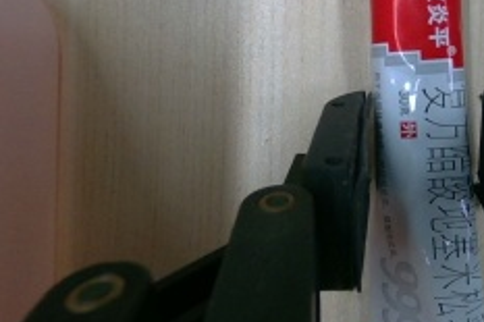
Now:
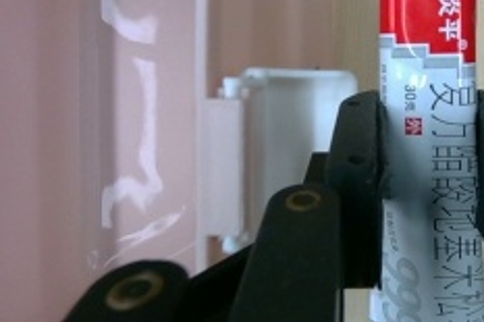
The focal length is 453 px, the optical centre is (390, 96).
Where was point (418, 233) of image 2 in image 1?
moved
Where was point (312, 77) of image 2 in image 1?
moved
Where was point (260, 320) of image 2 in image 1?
on the gripper
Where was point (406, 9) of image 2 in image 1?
moved
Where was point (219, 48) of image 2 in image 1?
moved
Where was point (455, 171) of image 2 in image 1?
moved
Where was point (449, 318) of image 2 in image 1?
moved
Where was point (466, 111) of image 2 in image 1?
moved
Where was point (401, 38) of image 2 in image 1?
moved
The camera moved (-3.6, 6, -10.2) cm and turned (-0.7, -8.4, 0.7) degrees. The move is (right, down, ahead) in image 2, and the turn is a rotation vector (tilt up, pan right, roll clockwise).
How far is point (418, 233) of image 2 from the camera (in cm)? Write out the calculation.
In image 1: it moved, so can't triangulate
Estimated depth ≈ 9.6 cm
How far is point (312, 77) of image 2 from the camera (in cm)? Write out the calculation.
In image 1: it moved, so can't triangulate
Estimated depth ≈ 12.0 cm
